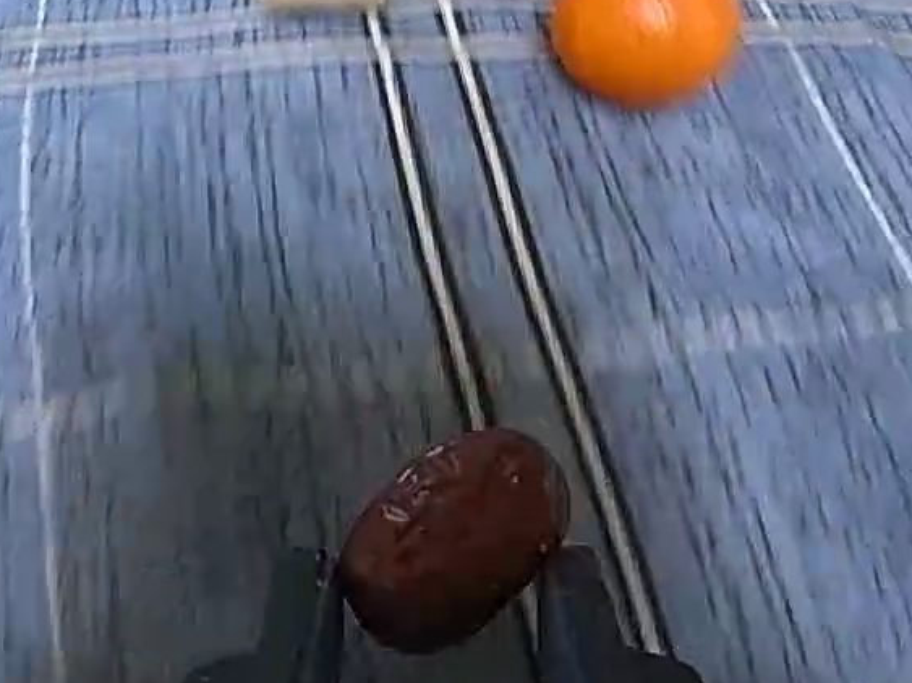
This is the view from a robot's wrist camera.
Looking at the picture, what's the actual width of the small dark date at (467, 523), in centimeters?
2.0 cm.
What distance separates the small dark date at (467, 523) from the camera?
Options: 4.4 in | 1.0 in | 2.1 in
4.4 in
